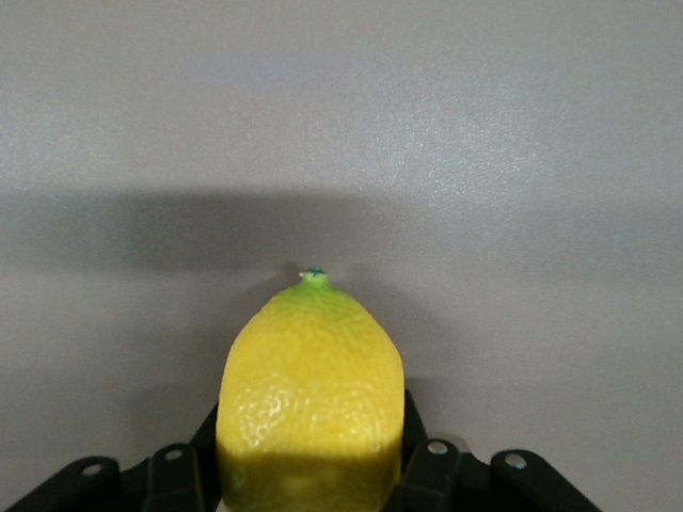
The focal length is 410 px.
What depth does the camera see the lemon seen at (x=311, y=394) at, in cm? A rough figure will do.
10 centimeters
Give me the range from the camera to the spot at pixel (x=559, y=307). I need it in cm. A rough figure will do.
15 centimeters
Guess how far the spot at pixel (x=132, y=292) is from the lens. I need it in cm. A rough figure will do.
15 centimeters
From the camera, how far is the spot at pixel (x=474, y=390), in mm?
159 millimeters
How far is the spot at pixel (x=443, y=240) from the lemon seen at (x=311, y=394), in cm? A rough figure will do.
8 centimeters
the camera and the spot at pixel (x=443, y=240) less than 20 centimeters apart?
Yes
